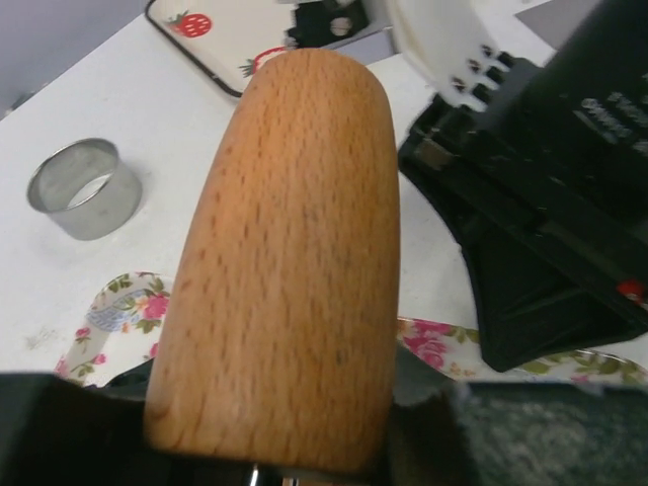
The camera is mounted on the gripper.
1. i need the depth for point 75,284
~0.296 m
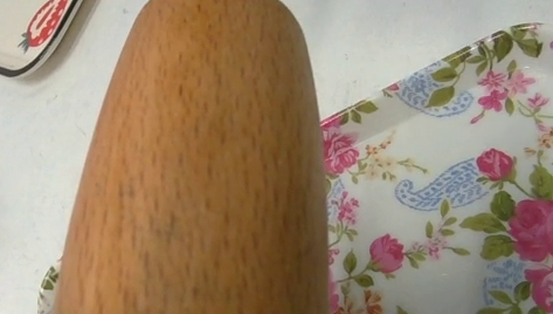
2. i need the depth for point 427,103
~0.228 m
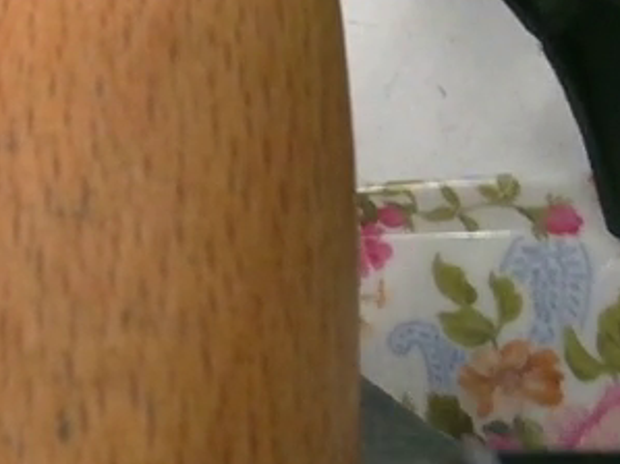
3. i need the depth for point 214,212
~0.064 m
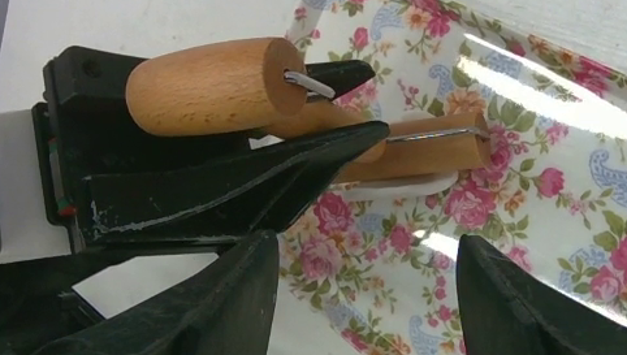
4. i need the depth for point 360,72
~0.251 m
